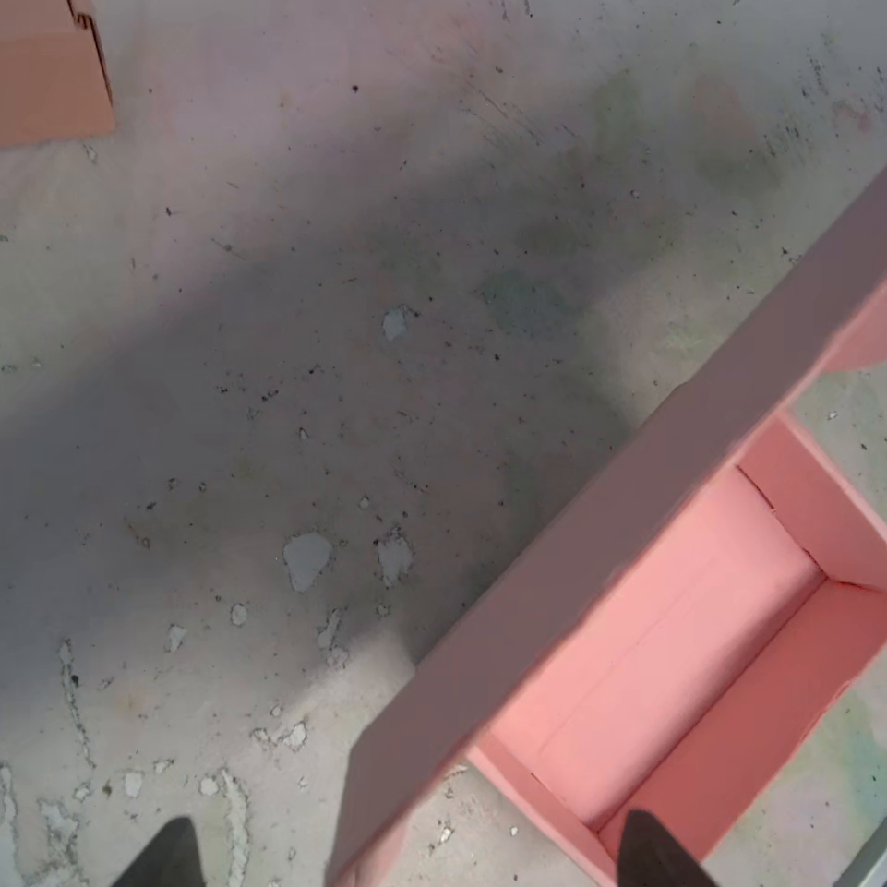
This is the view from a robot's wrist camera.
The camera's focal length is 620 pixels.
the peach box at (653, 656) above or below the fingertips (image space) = Above
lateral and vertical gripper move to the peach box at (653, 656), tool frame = Right by 10.8cm and down by 9.3cm
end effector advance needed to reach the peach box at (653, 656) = 14.3cm
